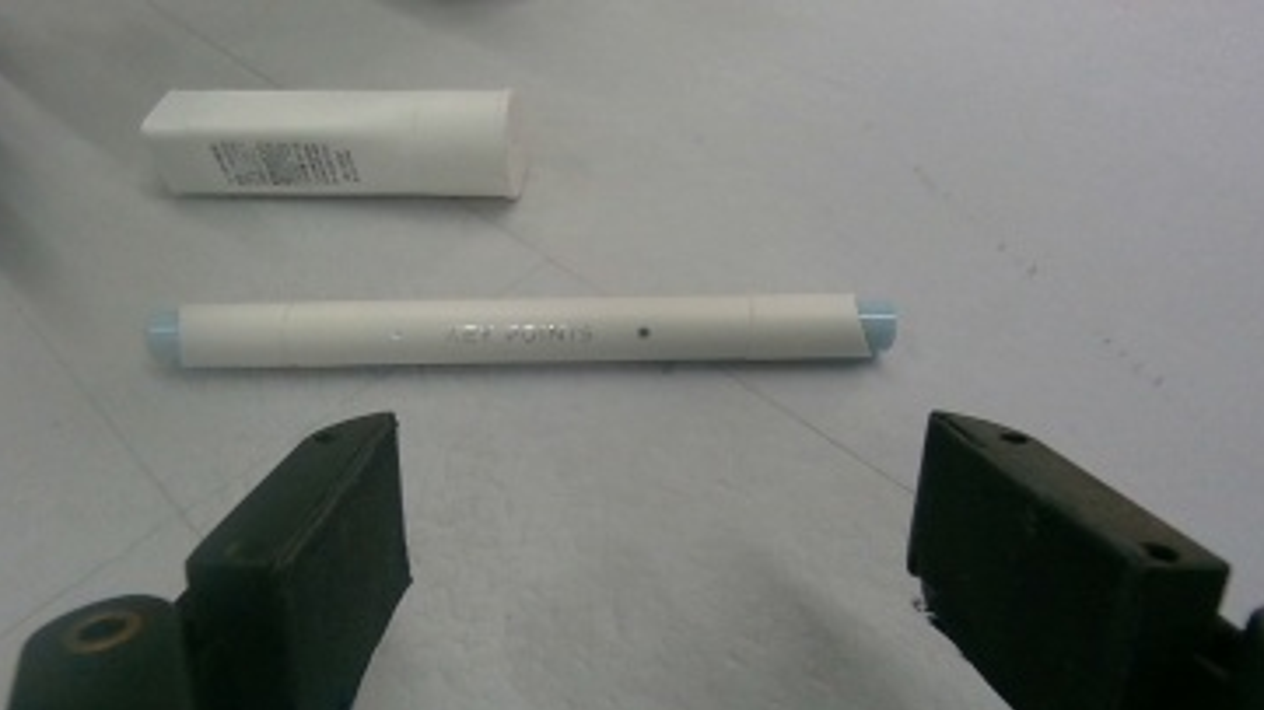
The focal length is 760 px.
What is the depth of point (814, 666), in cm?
11.8
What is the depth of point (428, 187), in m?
0.18
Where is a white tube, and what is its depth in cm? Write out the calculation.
Position in the image: (337, 145)
Opposite edges: (334, 92), (334, 194)
Apparent size = 194 − 92 = 102 px
True size ≈ 2.3 cm
Distance = focal length × true size ÷ apparent size = 760 × 2.3 ÷ 102 = 17.1 cm
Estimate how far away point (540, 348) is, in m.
0.15
